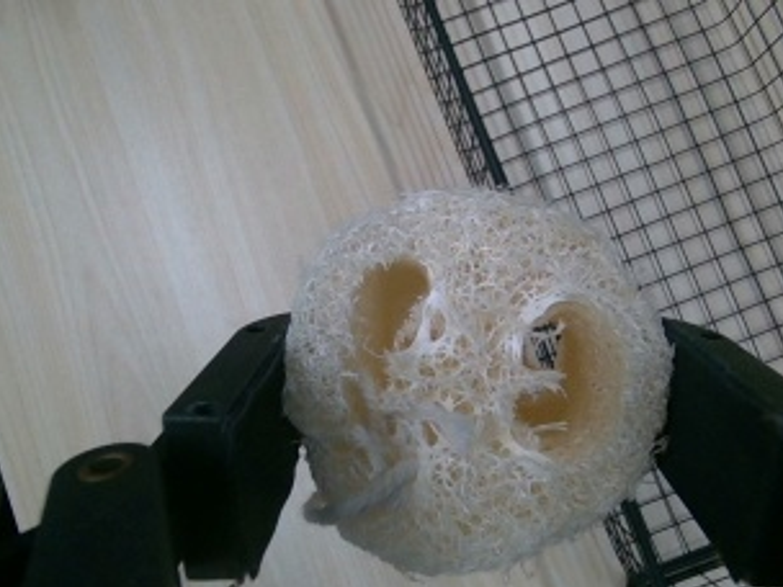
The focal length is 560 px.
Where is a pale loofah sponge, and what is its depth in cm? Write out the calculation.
Position in the image: (477, 351)
Edges: (289, 382), (665, 382)
Apparent span = 665 - 289 = 376 px
Real span ≈ 5.7 cm
Distance = focal length × real span / apparent span = 560 × 5.7 / 376 = 8.5 cm
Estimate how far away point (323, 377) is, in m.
0.082
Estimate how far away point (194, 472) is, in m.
0.068
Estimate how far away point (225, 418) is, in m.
0.067
